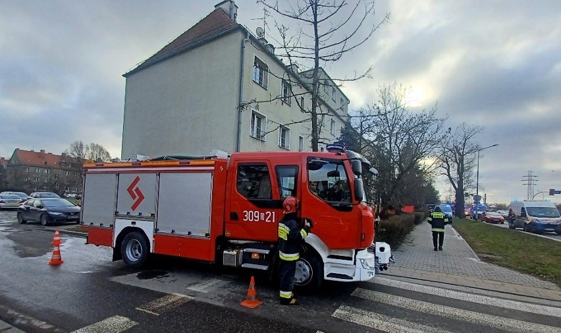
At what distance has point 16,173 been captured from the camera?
66.8 meters

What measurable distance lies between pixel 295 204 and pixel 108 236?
5.18m

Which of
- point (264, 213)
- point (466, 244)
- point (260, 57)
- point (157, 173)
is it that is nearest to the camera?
point (264, 213)

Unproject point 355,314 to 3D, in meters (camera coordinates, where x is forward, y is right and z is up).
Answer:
(4.77, 1.17, -2.28)

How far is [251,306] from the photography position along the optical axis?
4.89 meters

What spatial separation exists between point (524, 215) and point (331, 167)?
24.5m

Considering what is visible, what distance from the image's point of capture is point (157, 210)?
6.91 meters

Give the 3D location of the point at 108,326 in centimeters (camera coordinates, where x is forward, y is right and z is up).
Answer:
(414, -230, -214)

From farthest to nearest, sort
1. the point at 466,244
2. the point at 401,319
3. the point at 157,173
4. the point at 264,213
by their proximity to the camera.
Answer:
the point at 466,244, the point at 157,173, the point at 264,213, the point at 401,319

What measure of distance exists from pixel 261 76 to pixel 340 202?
44.6ft

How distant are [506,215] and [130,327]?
5136 cm

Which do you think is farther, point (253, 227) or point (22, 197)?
point (22, 197)

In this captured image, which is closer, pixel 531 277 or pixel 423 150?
pixel 531 277

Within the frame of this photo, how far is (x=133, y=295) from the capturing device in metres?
5.35

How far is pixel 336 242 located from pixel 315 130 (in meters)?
5.34

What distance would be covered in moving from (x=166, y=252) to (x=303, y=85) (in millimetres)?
7080

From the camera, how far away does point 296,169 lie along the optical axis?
5.80 metres

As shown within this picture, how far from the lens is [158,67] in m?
19.0

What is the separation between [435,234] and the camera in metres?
11.5

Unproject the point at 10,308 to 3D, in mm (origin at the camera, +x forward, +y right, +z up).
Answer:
(4711, -4126, -2161)

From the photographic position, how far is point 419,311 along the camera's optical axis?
498cm

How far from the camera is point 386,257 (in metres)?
5.94
